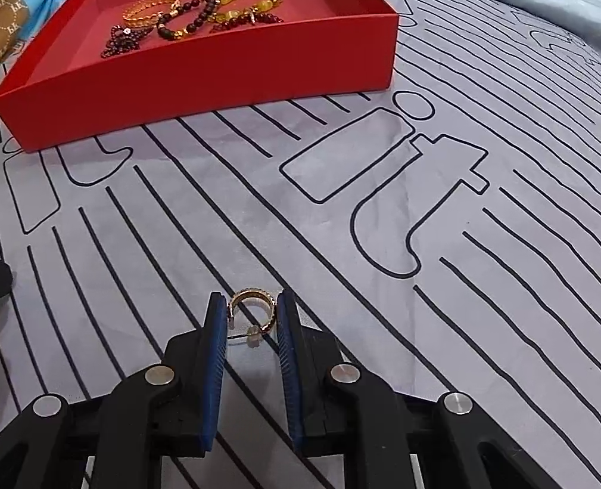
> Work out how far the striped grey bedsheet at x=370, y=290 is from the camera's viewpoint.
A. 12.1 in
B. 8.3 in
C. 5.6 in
C.
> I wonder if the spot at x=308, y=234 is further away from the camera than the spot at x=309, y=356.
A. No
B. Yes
B.
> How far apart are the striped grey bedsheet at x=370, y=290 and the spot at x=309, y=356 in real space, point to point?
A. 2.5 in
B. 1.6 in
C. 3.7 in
A.
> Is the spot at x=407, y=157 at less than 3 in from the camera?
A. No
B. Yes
A.
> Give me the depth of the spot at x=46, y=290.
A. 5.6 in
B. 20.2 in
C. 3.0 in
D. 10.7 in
A.
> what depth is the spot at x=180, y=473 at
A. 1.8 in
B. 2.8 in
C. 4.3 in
C.
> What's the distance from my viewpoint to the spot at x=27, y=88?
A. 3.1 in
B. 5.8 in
B.
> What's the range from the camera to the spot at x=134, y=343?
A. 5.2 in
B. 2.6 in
A.
